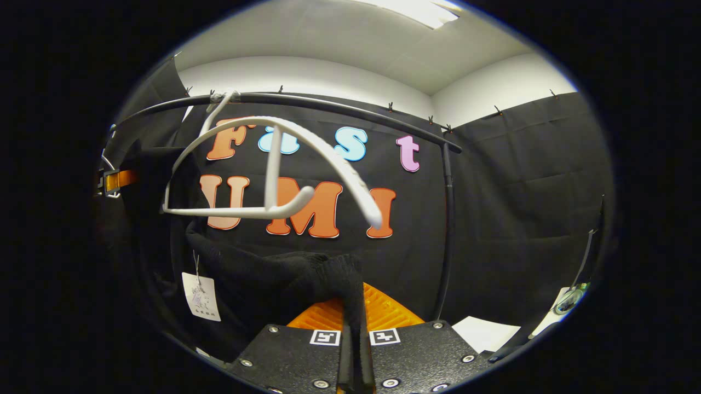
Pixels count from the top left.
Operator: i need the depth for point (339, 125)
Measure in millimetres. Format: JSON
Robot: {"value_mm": 1008}
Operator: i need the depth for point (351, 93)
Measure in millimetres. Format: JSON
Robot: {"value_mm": 1578}
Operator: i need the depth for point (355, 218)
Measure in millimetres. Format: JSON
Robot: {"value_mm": 911}
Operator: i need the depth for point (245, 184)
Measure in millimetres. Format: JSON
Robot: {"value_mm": 783}
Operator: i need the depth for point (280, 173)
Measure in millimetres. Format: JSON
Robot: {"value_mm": 822}
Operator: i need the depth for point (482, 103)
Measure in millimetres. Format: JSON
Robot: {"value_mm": 1237}
